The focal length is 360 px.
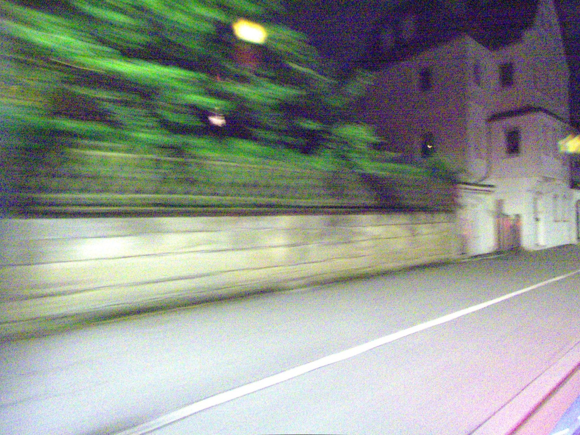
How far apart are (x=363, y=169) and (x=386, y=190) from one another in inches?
65.3

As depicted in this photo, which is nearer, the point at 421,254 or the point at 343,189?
the point at 343,189

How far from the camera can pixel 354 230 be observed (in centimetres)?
802

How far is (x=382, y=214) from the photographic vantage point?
865cm

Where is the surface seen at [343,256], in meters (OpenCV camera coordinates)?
(1.16, 0.81, 7.80)

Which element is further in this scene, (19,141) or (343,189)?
(343,189)

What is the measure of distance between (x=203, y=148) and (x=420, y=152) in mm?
12803

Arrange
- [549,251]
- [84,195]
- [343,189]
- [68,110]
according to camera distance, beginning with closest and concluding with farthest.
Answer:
[84,195] → [68,110] → [343,189] → [549,251]

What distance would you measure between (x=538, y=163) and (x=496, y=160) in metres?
1.64

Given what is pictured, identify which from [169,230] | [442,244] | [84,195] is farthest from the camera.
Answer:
[442,244]

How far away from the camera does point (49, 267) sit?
4574 millimetres

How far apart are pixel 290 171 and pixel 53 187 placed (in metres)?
3.83

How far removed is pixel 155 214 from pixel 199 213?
0.69 metres

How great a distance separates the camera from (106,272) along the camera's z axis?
195 inches

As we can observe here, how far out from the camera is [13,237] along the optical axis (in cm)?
437

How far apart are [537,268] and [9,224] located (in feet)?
37.1

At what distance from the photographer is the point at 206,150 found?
629 centimetres

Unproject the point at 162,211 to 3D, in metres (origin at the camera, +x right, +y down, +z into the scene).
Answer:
(-1.89, -0.09, 5.42)

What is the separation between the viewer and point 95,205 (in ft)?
16.6

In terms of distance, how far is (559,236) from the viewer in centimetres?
1686

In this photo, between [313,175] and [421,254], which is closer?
[313,175]

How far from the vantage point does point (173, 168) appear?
5957mm

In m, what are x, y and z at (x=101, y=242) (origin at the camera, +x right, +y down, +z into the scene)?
(-2.52, 0.32, 4.93)
